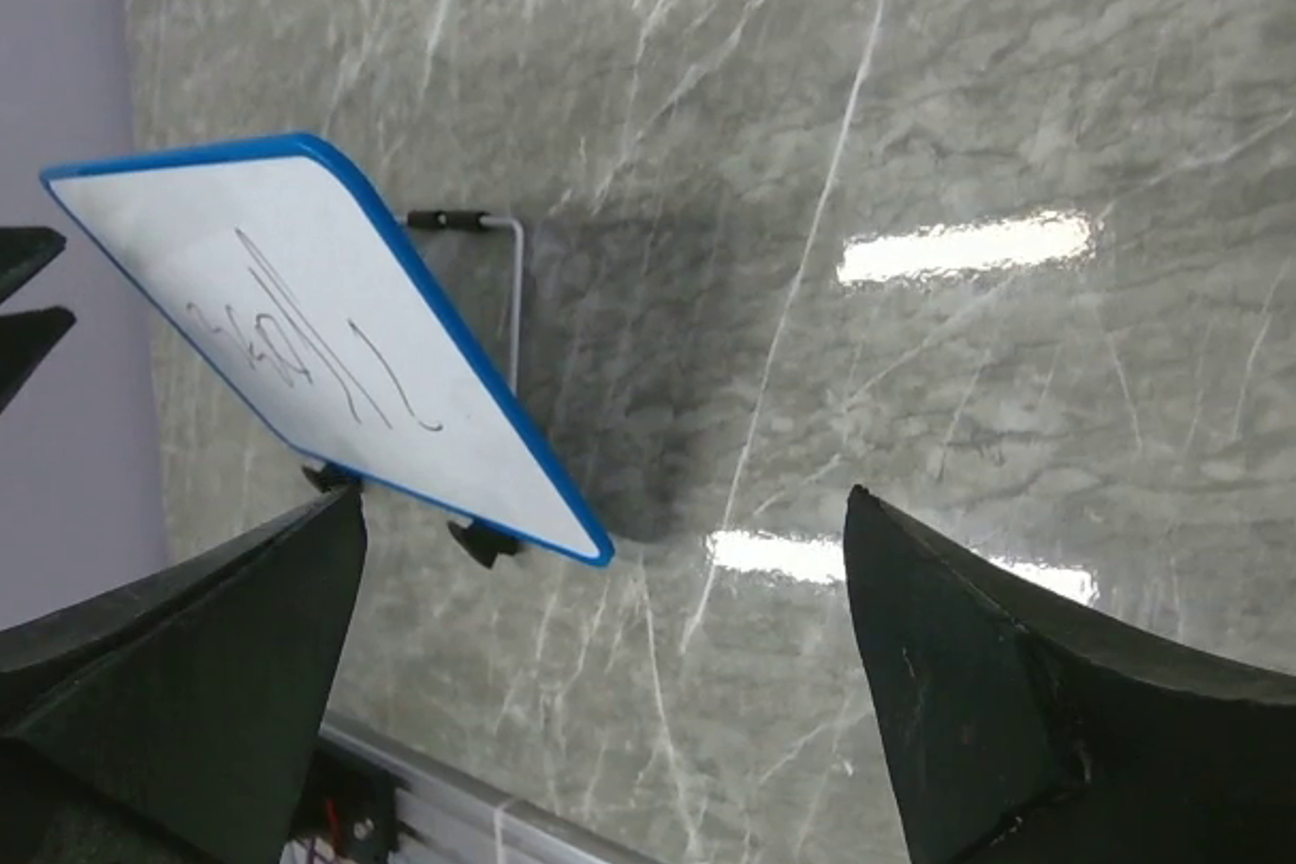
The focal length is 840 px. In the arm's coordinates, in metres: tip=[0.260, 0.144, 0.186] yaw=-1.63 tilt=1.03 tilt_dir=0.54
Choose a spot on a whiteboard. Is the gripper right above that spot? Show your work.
Whiteboard: pixel (263, 242)
Going straight down, the gripper lands at: (977, 431)
Gap right in the picture ≈ -0.207 m
Gap up in the picture ≈ 0.066 m
Picture right, in the arm's axes = (cos(yaw), sin(yaw)) = (cos(-1.63), sin(-1.63)) = (-0.059, -0.998)
Picture up, in the arm's axes = (-sin(yaw), cos(yaw)) = (0.998, -0.059)
Move = gap right · picture right + gap up · picture up = -0.207 · (-0.059, -0.998) + 0.066 · (0.998, -0.059) = (0.078, 0.203) m
Target = tip + move = (0.260, 0.144) + (0.078, 0.203) = (0.338, 0.347) m
Length of the move = √(0.078² + 0.203²) = 0.217 m
Lined up (within 0.02 m)? 0.217 ≥ 0.02, so no
